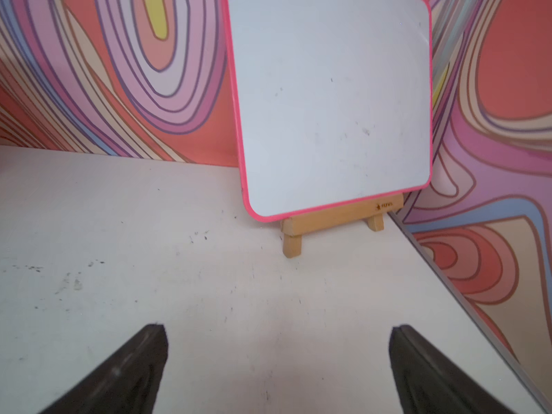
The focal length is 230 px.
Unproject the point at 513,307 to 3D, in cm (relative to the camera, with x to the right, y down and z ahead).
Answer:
(28.5, 11.2, 26.8)

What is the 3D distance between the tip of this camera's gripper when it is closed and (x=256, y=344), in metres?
0.122

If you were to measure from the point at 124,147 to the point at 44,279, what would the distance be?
29.5 cm

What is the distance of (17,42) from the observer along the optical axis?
1.154ft

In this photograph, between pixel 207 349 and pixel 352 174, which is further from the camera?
pixel 352 174

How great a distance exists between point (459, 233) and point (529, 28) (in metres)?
0.249

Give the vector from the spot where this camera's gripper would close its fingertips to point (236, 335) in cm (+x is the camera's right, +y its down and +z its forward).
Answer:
(-3.7, 5.3, 10.7)

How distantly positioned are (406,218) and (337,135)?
0.812 ft

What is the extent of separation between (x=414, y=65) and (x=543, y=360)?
37.7 cm

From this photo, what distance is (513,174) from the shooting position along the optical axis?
274 millimetres

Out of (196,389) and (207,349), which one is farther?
(207,349)

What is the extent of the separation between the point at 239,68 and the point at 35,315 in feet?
0.871

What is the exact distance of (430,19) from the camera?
0.346 m

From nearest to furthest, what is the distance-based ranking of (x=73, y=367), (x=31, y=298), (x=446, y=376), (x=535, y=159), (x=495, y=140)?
(x=446, y=376), (x=73, y=367), (x=31, y=298), (x=535, y=159), (x=495, y=140)

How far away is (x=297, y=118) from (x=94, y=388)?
258mm

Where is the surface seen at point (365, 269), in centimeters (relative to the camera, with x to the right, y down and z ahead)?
(11.5, 7.4, 29.3)

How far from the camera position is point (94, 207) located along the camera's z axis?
291 millimetres

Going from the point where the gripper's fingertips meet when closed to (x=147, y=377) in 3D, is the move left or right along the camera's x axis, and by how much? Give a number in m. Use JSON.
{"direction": "left", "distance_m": 0.051}

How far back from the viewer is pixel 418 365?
0.070 meters

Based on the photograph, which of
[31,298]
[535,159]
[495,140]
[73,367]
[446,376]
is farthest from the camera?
[495,140]

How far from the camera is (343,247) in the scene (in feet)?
1.032

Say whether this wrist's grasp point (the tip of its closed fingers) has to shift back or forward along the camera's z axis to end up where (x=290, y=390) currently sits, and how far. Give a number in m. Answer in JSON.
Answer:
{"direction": "forward", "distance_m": 0.083}

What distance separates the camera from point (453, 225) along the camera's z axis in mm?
347

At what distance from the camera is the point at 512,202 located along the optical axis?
27.4cm

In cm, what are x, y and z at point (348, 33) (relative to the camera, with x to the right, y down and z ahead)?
(9.0, -20.0, 28.3)

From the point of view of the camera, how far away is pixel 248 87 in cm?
24.4

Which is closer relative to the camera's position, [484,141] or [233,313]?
[233,313]
